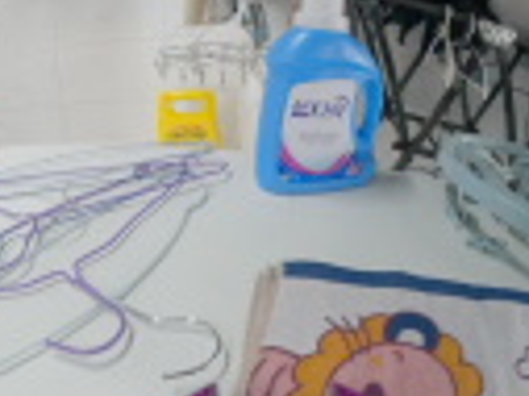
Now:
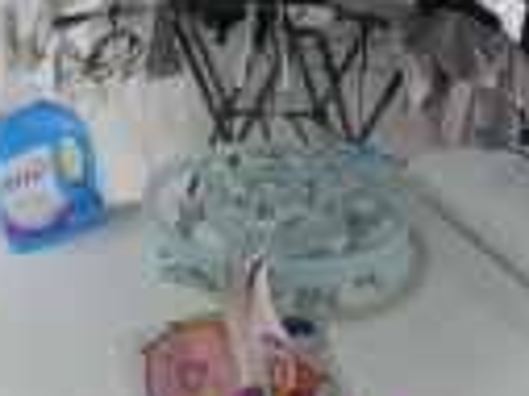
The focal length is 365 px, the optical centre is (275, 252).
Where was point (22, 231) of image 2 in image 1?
[296, 170]
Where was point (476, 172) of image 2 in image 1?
out of view
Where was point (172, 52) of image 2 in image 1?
hidden
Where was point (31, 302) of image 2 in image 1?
[331, 247]
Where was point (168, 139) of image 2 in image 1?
hidden
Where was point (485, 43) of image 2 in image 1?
out of view
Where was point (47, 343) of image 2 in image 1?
[382, 295]
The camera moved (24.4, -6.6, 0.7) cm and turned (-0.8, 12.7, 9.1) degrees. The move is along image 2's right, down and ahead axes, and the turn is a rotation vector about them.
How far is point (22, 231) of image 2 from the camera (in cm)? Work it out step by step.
In image 1: (296, 170)
Lens distortion: too large to triangulate
Estimated depth ≈ 38.7 cm
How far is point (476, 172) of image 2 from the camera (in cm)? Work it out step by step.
In image 1: out of view, so can't triangulate
Estimated depth ≈ 44.5 cm
